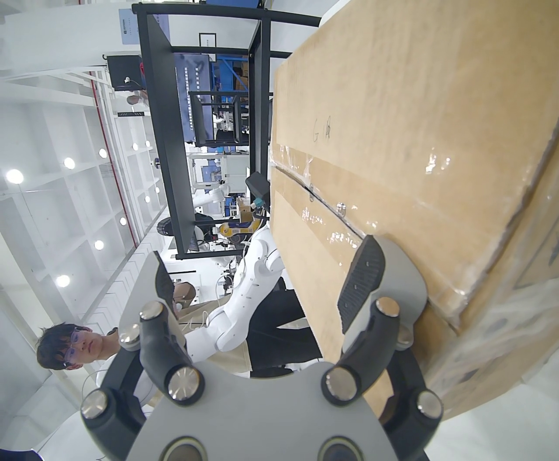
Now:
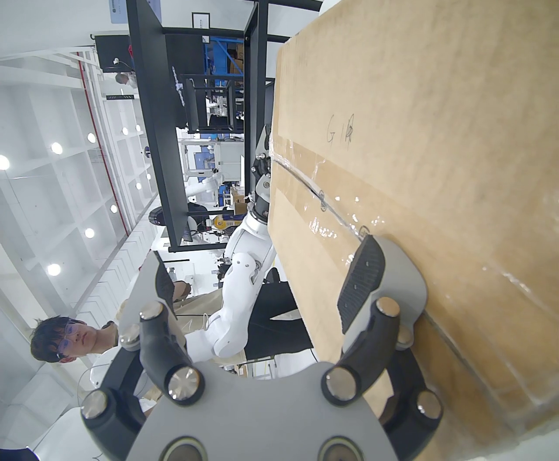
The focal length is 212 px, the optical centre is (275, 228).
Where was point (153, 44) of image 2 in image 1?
[163, 63]
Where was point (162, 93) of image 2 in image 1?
[171, 108]
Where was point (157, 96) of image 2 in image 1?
[167, 111]
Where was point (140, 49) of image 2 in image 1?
[151, 68]
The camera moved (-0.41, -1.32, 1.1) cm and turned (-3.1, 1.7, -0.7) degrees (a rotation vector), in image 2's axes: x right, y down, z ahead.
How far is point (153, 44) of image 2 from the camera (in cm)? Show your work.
Same point in image 1: (163, 63)
Lens distortion: too large to triangulate
Estimated depth ≈ 59.9 cm
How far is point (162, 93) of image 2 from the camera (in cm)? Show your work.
Same point in image 1: (171, 108)
Lens distortion: too large to triangulate
Estimated depth ≈ 68.6 cm
